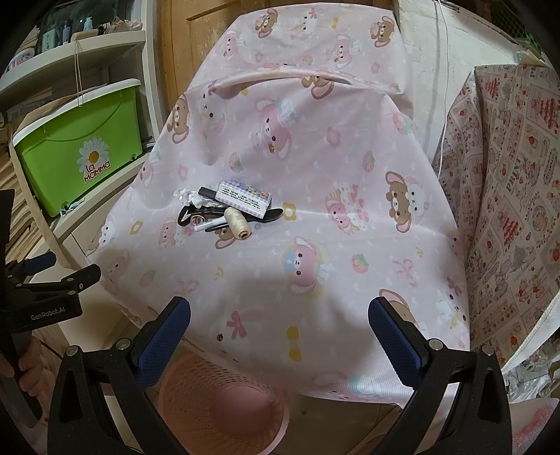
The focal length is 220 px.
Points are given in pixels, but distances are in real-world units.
pixel (393, 284) to pixel (259, 414) dist = 46.8 centimetres
which nearer pixel (449, 332) or pixel (259, 414) = pixel (449, 332)
distance from pixel (342, 93) to pixel (397, 88) = 15.5 centimetres
true distance pixel (278, 72) to pixel (449, 332) = 36.6 centimetres
pixel (253, 149) vs pixel (278, 72) closest = pixel (278, 72)
